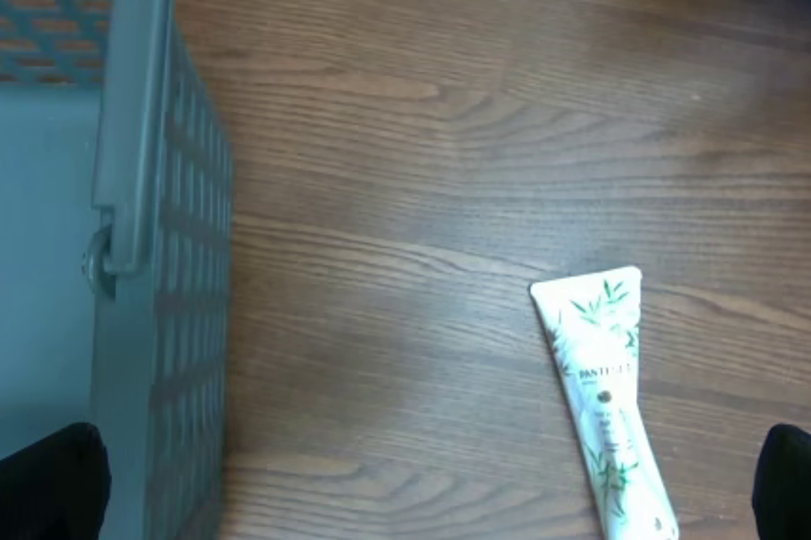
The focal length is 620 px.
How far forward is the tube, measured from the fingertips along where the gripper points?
In the pointing direction, the distance still to close between the jaws and the tube is 11.8 in.
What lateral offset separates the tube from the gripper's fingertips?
The lateral shift required before the jaws line up with the tube is 4.7 in right.
